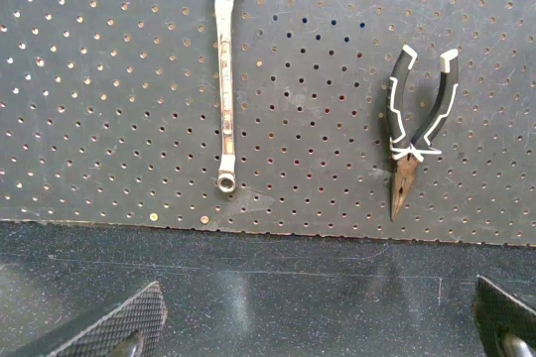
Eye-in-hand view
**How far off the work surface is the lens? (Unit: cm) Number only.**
22.7

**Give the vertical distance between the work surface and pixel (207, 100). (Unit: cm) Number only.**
12.9

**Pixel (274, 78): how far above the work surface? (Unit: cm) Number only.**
15.2

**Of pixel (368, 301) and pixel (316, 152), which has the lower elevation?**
pixel (368, 301)

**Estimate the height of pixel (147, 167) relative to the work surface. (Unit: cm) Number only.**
6.4

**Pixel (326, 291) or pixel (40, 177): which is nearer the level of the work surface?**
pixel (326, 291)

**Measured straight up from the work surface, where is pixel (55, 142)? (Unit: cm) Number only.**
8.2

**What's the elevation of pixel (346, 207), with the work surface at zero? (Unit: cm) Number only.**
3.5

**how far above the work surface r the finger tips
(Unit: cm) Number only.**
14.7

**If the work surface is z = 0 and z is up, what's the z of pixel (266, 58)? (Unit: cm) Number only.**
16.8

